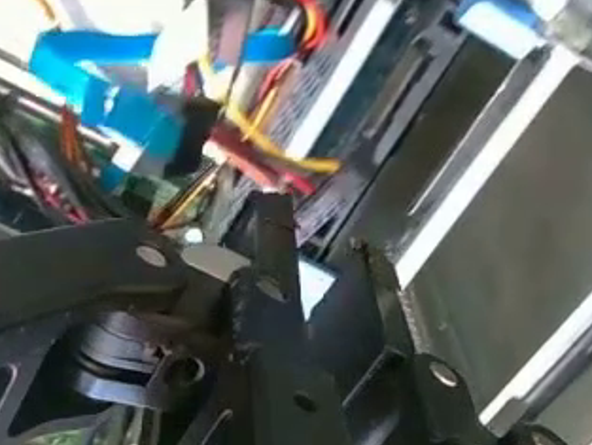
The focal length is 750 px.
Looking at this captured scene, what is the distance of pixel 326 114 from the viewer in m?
0.180

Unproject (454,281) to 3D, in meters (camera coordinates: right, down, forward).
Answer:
(0.063, 0.024, 0.301)

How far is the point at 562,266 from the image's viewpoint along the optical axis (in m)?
0.235

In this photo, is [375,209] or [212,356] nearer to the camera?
[212,356]

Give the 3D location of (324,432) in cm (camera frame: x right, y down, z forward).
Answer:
(0.3, 2.4, 8.5)

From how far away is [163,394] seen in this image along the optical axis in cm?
10.8

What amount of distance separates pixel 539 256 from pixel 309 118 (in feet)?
0.361

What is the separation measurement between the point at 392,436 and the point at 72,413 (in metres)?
0.048

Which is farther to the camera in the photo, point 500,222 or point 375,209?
point 500,222

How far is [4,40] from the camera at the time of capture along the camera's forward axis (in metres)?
0.308

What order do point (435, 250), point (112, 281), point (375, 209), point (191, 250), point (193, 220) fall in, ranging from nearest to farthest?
point (112, 281), point (191, 250), point (375, 209), point (193, 220), point (435, 250)

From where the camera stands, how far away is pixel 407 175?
0.183 meters

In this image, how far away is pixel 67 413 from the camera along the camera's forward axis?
0.100 metres

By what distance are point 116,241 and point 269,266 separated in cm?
2.9

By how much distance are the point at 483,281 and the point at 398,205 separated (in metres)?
0.107

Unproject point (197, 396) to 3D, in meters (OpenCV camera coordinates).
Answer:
(-0.015, 0.026, 0.110)

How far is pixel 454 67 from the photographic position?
172 millimetres

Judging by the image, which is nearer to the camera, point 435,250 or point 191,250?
point 191,250

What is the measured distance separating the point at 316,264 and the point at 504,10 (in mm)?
71

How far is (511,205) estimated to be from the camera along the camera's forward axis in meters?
0.286

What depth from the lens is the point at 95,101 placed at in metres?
0.137

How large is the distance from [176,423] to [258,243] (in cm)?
3.9

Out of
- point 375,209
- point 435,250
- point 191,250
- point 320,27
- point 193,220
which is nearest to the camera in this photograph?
point 191,250
